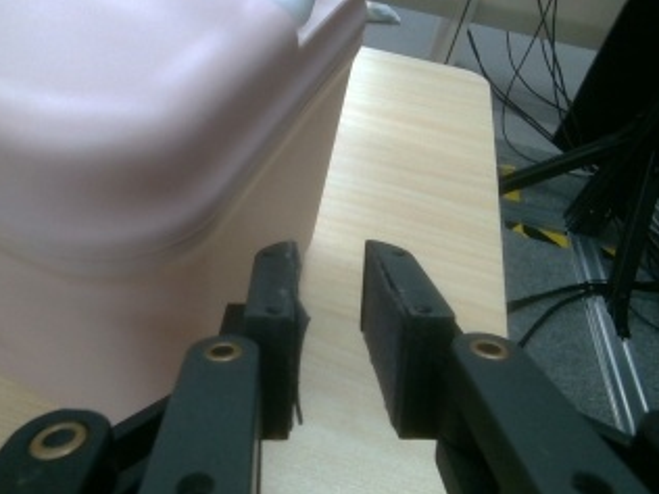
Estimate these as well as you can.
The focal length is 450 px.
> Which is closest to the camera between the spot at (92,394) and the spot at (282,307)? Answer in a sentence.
Pretty sure it's the spot at (282,307).
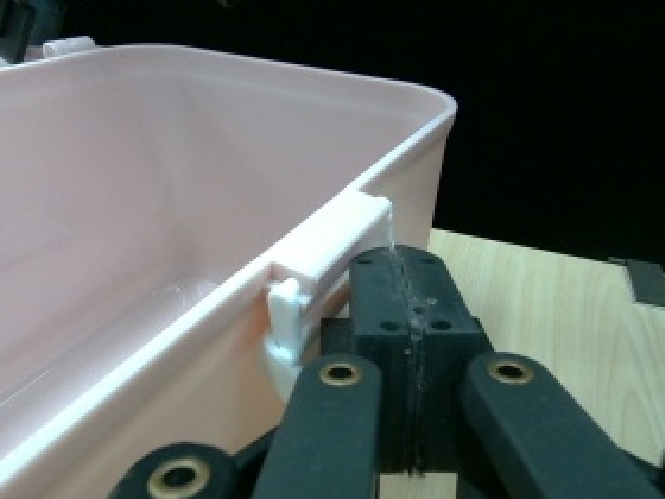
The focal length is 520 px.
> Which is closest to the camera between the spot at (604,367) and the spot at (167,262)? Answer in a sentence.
Pretty sure it's the spot at (604,367).
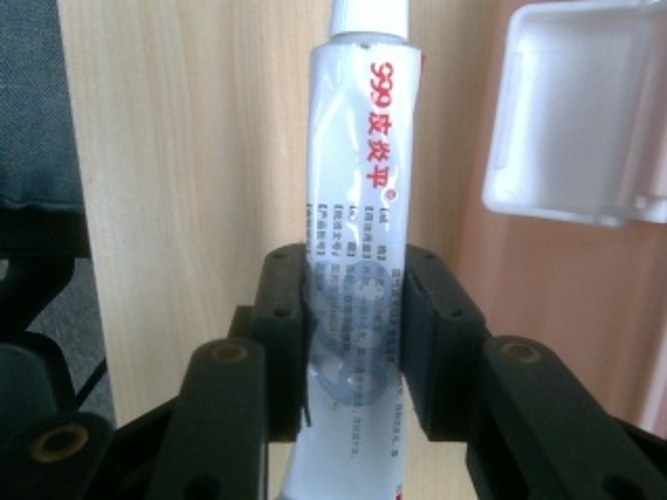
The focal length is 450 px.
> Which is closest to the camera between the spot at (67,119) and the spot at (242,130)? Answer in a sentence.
Pretty sure it's the spot at (242,130).
